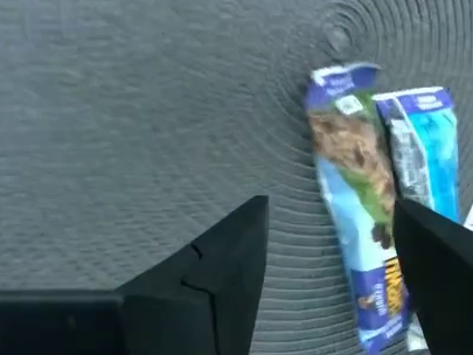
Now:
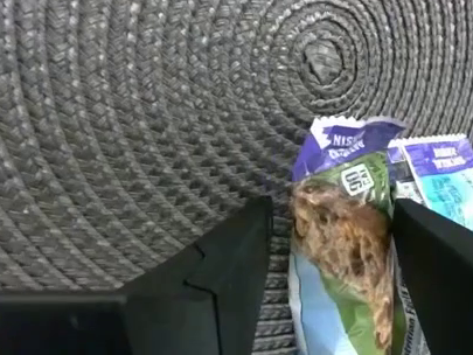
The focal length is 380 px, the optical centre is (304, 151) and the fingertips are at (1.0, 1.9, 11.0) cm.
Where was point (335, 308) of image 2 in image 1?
[353, 192]
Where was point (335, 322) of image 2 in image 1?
[354, 201]
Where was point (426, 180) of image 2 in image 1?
[413, 117]
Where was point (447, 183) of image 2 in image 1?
[429, 118]
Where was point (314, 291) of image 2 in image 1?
[336, 180]
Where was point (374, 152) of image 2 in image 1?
[362, 88]
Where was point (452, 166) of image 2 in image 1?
[433, 107]
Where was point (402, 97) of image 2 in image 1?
[394, 62]
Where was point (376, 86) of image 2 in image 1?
[375, 55]
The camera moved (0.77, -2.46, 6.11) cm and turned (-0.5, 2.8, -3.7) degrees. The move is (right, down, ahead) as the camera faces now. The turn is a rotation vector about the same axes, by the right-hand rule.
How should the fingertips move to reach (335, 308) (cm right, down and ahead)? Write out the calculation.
In image 1: (353, 192)
Lens distortion: small
Corrected for the turn = (353, 192) rotated by (0.5, -2.8, 3.7) degrees = (332, 191)
Shift in y = 191 - 308 = -117 px
Pixels from centre = 191 - 151 = 40 px
Depth = (focal length * move down - pixels from centre * move ahead) / shift = (380 * (-2.46) - 40 * 6.11) / (-117) = (-934.8 - 244.4) / (-117) = -1179.2 / (-117) = 10.1 cm
Right of the camera = (x - centre x) * depth / focal length = (335 - 304) * 10.1 / 380 = 0.8 cm
Down from the camera = (y - centre y) * depth / focal length = (308 - 151) * 10.1 / 380 = 4.2 cm
Offset = (right, down, depth) - fingertips = (0.8, 4.2, 10.1) - (1.0, 1.9, 11.0) = (-0.2, 2.3, -0.9) cm
Would closing now pinch that exact spot? no
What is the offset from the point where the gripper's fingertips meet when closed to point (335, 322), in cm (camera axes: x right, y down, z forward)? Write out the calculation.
In image 1: (354, 201)
Lens distortion: small
Corrected for the turn = (354, 201) rotated by (0.5, -2.8, 3.7) degrees = (332, 200)
Shift in y = 200 - 322 = -122 px
Pixels from centre = 200 - 151 = 49 px
Depth = (focal length * move down - pixels from centre * move ahead) / shift = (380 * (-2.46) - 49 * 6.11) / (-122) = (-934.8 - 299.39) / (-122) = -1234.19 / (-122) = 10.1 cm
Right of the camera = (x - centre x) * depth / focal length = (335 - 304) * 10.1 / 380 = 0.8 cm
Down from the camera = (y - centre y) * depth / focal length = (322 - 151) * 10.1 / 380 = 4.5 cm
Offset = (right, down, depth) - fingertips = (0.8, 4.5, 10.1) - (1.0, 1.9, 11.0) = (-0.2, 2.6, -0.9) cm
Would closing now pinch that exact spot? no
